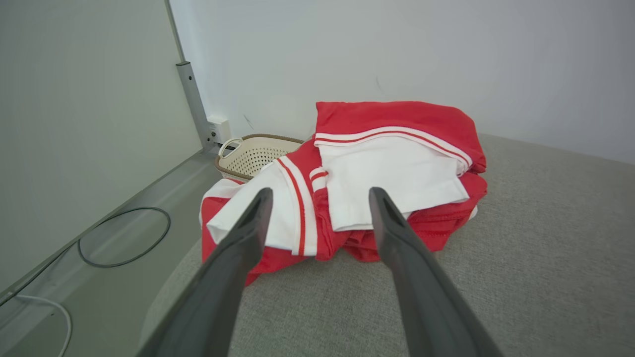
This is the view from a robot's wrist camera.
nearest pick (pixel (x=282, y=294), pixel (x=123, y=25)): pixel (x=282, y=294)
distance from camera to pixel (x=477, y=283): 0.18 metres
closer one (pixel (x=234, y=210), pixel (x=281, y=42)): pixel (x=234, y=210)
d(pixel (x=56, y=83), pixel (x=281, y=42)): 0.50 metres
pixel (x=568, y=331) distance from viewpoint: 0.15 metres
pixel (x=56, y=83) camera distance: 0.48 metres
